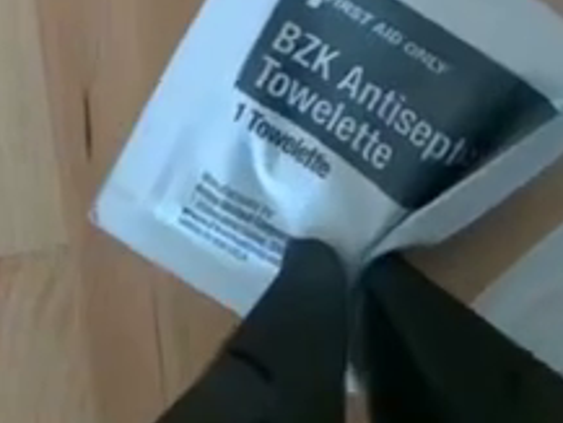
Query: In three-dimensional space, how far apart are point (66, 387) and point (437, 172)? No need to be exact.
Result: Roughly 6 centimetres in a straight line.
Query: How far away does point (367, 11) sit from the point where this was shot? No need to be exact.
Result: 10 centimetres from the camera.
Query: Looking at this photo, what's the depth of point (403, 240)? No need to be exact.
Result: The depth is 11 centimetres.
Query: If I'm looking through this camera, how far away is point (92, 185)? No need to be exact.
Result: Maybe 12 centimetres.
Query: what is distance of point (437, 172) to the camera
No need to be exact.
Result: About 10 centimetres from the camera.
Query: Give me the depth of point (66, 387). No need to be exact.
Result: Maybe 12 centimetres.
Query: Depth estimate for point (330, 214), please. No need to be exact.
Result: Roughly 11 centimetres.
